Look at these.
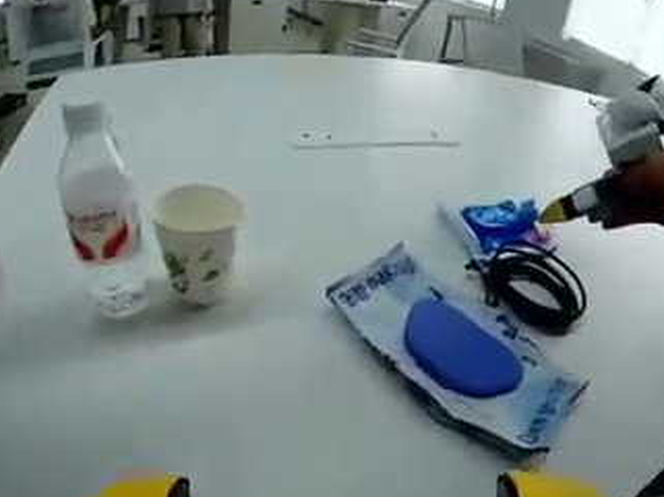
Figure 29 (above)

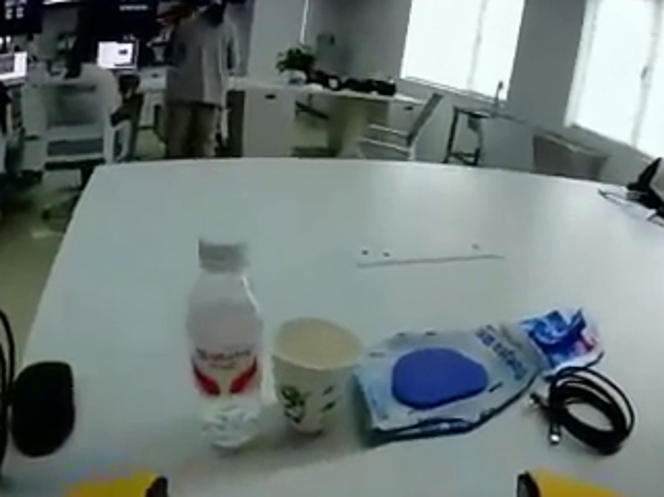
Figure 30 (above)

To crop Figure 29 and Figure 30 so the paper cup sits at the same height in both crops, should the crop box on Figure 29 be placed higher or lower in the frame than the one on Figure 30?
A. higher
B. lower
A.

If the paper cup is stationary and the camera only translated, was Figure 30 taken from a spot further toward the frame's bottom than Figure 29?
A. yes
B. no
B.

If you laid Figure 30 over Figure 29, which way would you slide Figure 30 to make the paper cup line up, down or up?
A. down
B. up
B.

